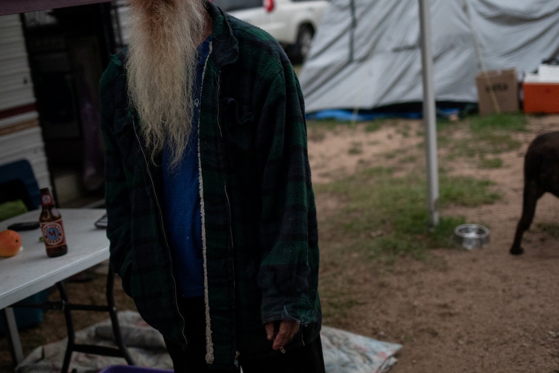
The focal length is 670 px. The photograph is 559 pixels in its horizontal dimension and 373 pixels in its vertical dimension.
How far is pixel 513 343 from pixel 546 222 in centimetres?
179

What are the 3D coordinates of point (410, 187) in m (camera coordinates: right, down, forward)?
(1.21, 0.01, 6.24)

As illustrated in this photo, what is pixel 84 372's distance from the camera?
380cm

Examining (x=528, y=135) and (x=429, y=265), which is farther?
(x=528, y=135)

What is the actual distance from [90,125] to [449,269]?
140 inches

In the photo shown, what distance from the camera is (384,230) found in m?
5.34

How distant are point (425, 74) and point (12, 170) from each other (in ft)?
10.1

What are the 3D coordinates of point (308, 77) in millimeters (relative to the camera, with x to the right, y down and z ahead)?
(420, -1564, 9615)

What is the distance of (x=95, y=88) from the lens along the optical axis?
21.2 feet

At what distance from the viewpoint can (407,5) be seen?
9.00 metres

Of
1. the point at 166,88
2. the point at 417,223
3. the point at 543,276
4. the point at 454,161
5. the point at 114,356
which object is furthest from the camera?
the point at 454,161

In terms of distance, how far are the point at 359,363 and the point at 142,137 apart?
6.71 ft

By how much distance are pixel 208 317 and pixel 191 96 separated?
0.60m

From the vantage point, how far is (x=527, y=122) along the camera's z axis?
7.91 metres

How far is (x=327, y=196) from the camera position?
21.1 ft

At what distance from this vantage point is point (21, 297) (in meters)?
2.64

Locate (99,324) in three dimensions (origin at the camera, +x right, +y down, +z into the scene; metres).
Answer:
(-1.11, 0.85, 4.14)

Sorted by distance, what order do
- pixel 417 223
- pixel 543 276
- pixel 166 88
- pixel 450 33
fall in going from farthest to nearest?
pixel 450 33, pixel 417 223, pixel 543 276, pixel 166 88

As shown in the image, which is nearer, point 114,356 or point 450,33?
point 114,356

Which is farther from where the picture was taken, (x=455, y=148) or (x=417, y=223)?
(x=455, y=148)

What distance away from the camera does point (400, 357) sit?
358 cm

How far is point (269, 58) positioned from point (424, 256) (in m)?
3.26

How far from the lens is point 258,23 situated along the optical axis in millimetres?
12221
